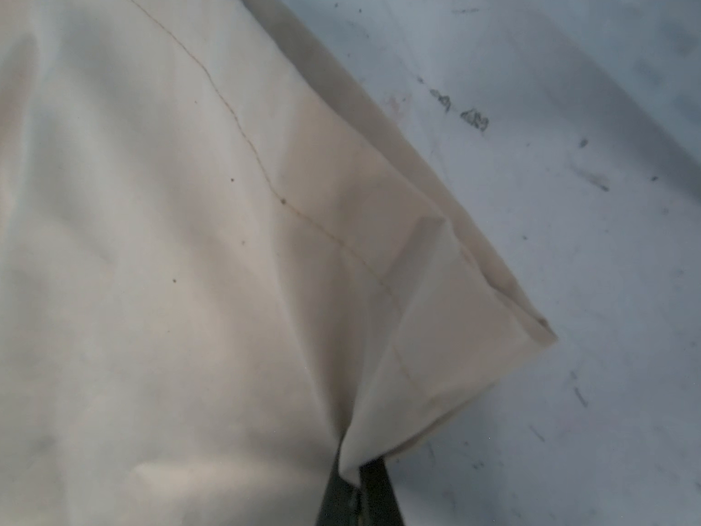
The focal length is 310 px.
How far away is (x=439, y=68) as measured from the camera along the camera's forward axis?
0.102 meters

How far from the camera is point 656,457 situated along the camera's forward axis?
0.252 ft

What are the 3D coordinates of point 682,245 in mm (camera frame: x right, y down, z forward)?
(86, -4, 79)

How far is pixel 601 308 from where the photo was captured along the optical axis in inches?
3.27

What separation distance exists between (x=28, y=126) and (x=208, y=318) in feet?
0.341

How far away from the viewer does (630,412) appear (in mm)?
79

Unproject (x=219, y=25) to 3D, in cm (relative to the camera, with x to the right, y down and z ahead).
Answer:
(-4.5, -7.6, 10.8)

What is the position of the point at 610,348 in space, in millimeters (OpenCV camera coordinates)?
(70, 21, 82)

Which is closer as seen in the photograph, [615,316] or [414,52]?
[615,316]

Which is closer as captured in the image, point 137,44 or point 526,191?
point 526,191

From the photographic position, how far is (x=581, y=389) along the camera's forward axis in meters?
0.083

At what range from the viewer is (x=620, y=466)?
7.9 cm

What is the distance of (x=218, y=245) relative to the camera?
101mm

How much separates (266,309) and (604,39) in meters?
0.122

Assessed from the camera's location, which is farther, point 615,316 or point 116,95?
point 116,95

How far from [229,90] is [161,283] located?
65 millimetres

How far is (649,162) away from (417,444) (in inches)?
3.87

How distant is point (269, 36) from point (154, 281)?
87 mm

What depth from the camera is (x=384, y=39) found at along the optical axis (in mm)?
108

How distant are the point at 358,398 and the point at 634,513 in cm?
7.6

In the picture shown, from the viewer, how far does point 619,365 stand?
81mm
